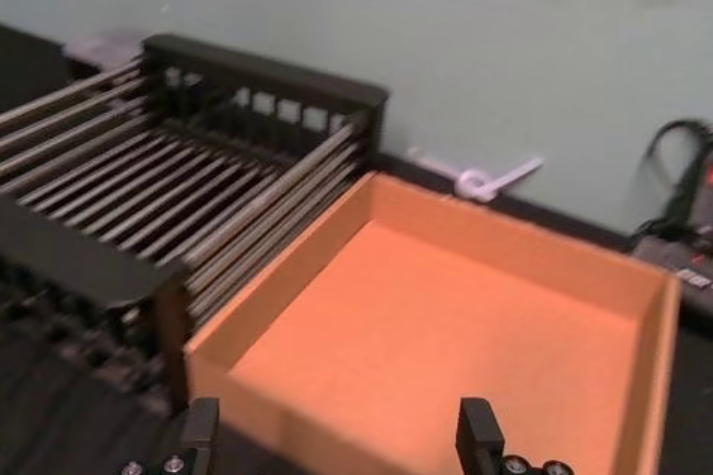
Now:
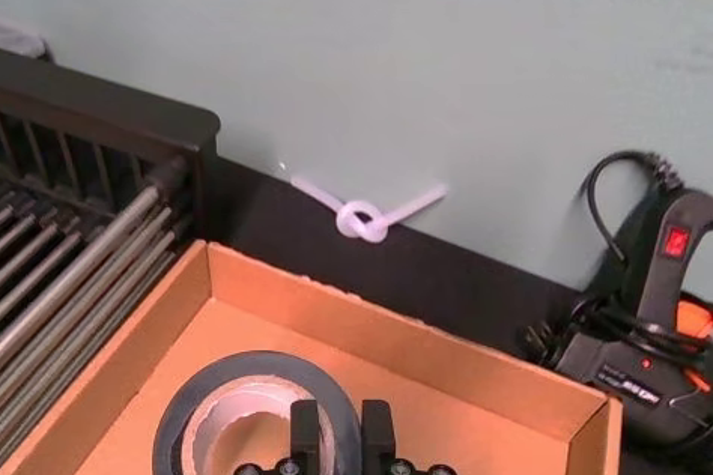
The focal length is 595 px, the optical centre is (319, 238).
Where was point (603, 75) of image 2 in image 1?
[663, 62]
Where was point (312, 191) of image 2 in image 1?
[437, 166]
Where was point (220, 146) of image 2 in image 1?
hidden
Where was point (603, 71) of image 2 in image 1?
[663, 59]
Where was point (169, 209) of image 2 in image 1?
[352, 147]
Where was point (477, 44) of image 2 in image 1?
[572, 45]
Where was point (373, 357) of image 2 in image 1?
[490, 261]
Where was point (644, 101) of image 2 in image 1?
[692, 80]
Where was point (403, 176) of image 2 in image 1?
[510, 151]
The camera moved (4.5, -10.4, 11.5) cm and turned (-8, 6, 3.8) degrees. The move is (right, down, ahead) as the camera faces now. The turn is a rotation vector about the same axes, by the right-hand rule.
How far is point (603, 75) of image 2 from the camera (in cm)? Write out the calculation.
Match in image 1: (663, 62)
Lens distortion: small
With the camera's turn undone = (663, 62) rotated by (8, -6, -3.8) degrees = (585, -42)
Disparity in y = -42 − 75 = -117 px
Pixels from centre = -42 − 238 = -280 px
Depth = (focal length × move down − pixels from centre × move ahead) ÷ disparity = (595 × (-10.4) − (-280) × 11.5) ÷ (-117) = (-6188 − (-3220)) ÷ (-117) = -2968 ÷ (-117) = 25.4 cm
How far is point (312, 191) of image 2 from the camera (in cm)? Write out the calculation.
Match in image 1: (437, 166)
Lens distortion: small
With the camera's turn undone = (437, 166) rotated by (8, -6, -3.8) degrees = (368, 76)
Disparity in y = 76 − 191 = -115 px
Pixels from centre = 76 − 238 = -162 px
Depth = (focal length × move down − pixels from centre × move ahead) ÷ disparity = (595 × (-10.4) − (-162) × 11.5) ÷ (-115) = (-6188 − (-1863)) ÷ (-115) = -4325 ÷ (-115) = 37.6 cm
